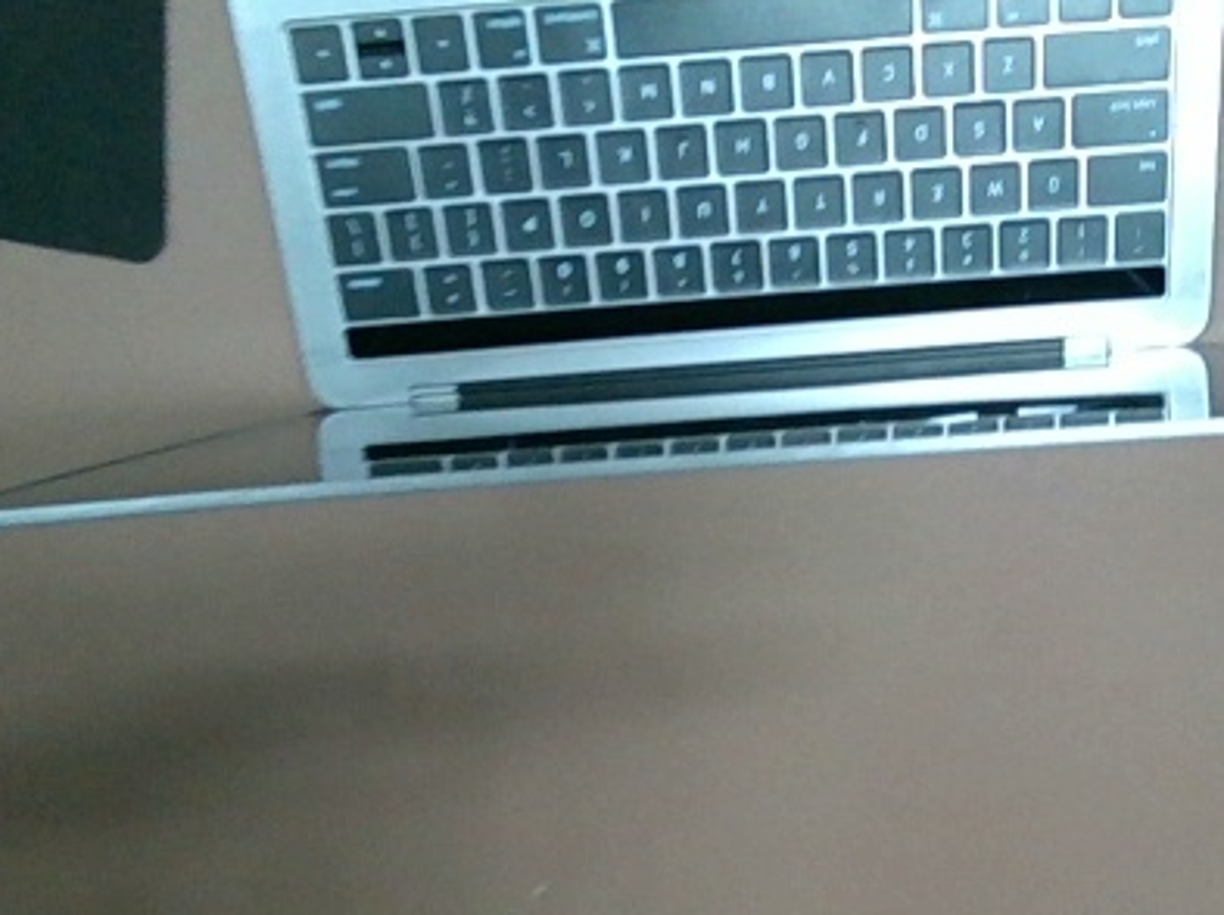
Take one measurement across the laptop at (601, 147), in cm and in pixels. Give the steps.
True span ≈ 30.3 cm
Endpoints: (264, 161), (1216, 122)
Apparent span = √((1216 − 264)² + (161 − 122)²) = 953 px
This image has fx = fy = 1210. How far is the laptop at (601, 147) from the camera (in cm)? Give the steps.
Depth = focal length × true span / apparent span = 1210 × 30.3 / 953 = 38.5 cm
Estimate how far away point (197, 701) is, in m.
0.45
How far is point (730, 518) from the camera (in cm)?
42.9
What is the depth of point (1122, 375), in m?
0.40
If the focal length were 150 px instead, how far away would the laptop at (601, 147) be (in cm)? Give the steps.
Depth = focal length × true span / apparent span = 150 × 30.3 / 953 = 4.8 cm
